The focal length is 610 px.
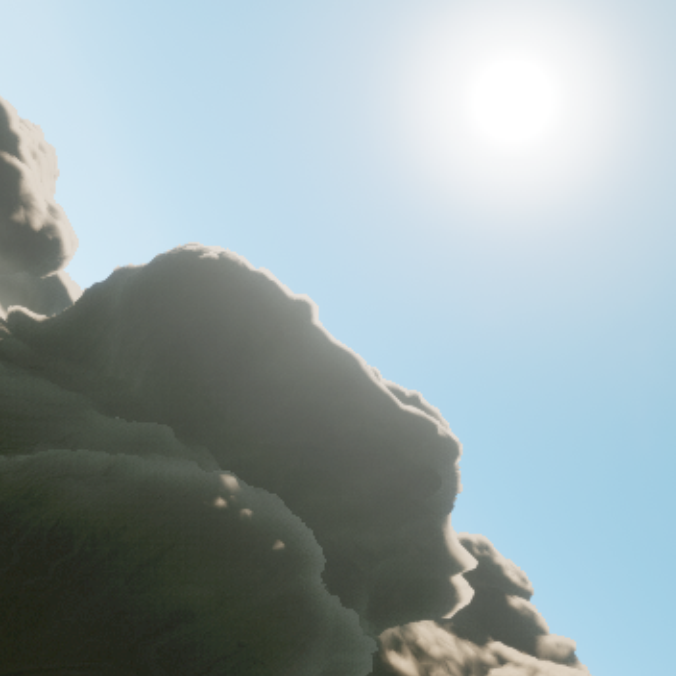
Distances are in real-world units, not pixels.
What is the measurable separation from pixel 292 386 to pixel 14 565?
29375 millimetres

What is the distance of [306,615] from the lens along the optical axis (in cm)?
3439

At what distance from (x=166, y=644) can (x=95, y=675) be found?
17.9 ft

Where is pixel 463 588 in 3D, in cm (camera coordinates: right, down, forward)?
(1459, 2927, 6766)

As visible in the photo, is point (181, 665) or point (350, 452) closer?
point (181, 665)

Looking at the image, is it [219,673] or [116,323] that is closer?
[219,673]

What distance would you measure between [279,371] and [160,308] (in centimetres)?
1256

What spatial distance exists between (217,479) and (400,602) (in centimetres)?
3891

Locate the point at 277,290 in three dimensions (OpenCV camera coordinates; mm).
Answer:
(-5761, -4069, 60024)

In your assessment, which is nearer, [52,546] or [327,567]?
[52,546]

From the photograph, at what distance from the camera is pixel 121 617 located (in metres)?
31.5

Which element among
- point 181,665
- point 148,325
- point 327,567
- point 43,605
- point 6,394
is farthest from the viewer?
point 148,325

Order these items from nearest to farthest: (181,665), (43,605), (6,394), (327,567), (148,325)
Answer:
(43,605)
(181,665)
(6,394)
(327,567)
(148,325)

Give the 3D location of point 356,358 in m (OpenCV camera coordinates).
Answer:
(1.69, 2.20, 57.30)

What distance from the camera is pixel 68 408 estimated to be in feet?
164

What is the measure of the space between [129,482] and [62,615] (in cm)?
745

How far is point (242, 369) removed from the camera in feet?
184

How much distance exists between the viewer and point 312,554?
3603 cm

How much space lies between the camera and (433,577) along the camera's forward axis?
65.7 meters

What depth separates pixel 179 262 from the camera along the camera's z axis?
196ft

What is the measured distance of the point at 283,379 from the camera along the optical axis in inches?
2245

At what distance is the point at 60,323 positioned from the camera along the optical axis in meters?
63.5

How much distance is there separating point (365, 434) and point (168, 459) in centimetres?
2007
